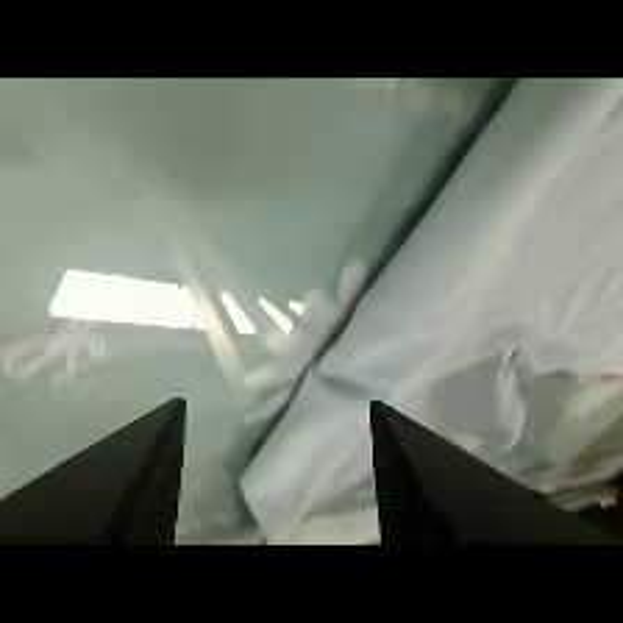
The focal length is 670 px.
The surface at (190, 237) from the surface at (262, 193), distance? 2.7 cm
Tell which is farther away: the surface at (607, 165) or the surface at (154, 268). The surface at (607, 165)
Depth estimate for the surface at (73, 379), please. 22.0 cm
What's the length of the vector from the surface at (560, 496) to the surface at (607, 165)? 44.8 cm
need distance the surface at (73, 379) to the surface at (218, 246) 6.5 cm
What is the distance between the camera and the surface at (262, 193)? 21.4 cm
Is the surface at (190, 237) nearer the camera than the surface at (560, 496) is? Yes
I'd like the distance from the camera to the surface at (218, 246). 21.8 cm
